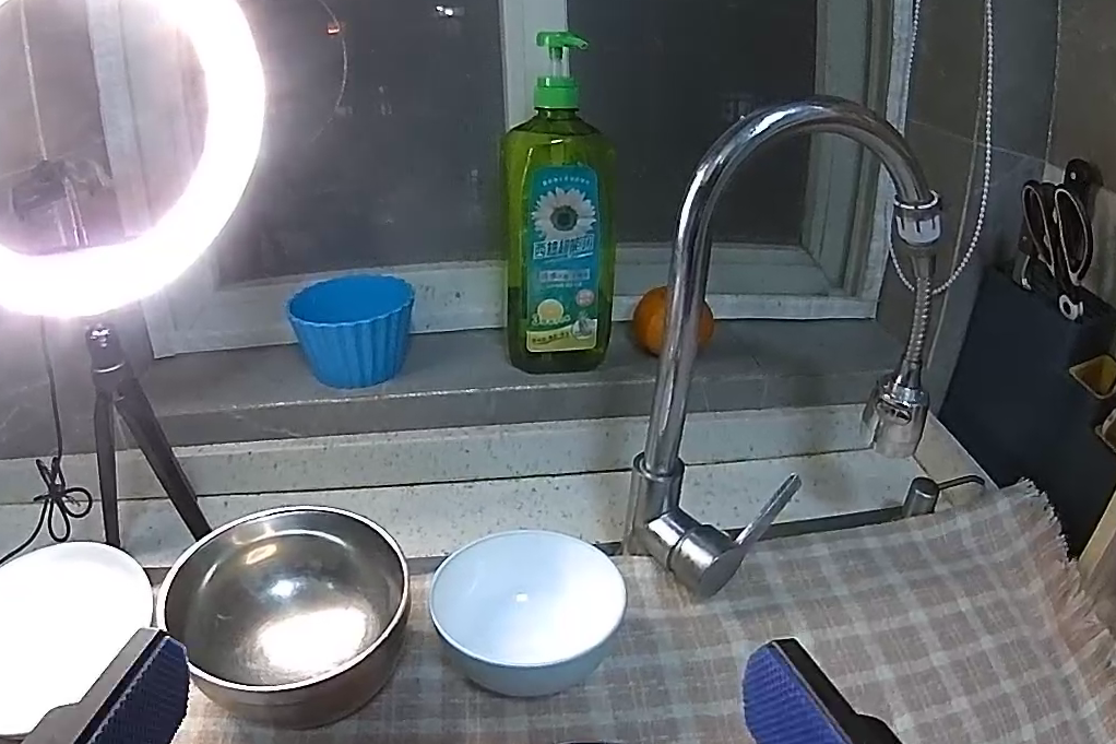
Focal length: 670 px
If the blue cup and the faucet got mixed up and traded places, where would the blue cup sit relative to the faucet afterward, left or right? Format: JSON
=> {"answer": "right"}
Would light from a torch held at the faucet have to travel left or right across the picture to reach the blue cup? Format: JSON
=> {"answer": "left"}
